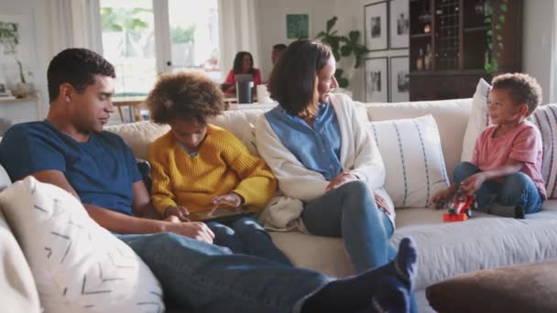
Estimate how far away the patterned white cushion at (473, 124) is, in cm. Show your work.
Edge pixels: (487, 81), (469, 161)
Actual size ≈ 35.3 cm
Size in pixels = sqrt((487 - 469)^2 + (161 - 81)^2) = 82 px
Focal length ≈ 600 px
Depth = focal length * actual size / size in pixels = 600 * 35.3 / 82 = 258.3 cm
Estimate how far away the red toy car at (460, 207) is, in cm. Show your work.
Edge pixels: (462, 190), (445, 222)
Actual size ≈ 13.4 cm
Size in pixels = sqrt((462 - 445)^2 + (222 - 190)^2) = 36 px
Depth = focal length * actual size / size in pixels = 600 * 13.4 / 36 = 223.3 cm
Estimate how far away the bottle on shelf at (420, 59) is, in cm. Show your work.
Edge pixels: (419, 48), (419, 70)
Actual size ≈ 21.7 cm
Size in pixels = 70 - 48 = 22 px
Depth = focal length * actual size / size in pixels = 600 * 21.7 / 22 = 591.8 cm
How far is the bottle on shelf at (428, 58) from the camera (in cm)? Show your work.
Edge pixels: (429, 44), (427, 69)
Actual size ≈ 25.2 cm
Size in pixels = sqrt((429 - 427)^2 + (69 - 44)^2) = 25 px
Depth = focal length * actual size / size in pixels = 600 * 25.2 / 25 = 604.8 cm
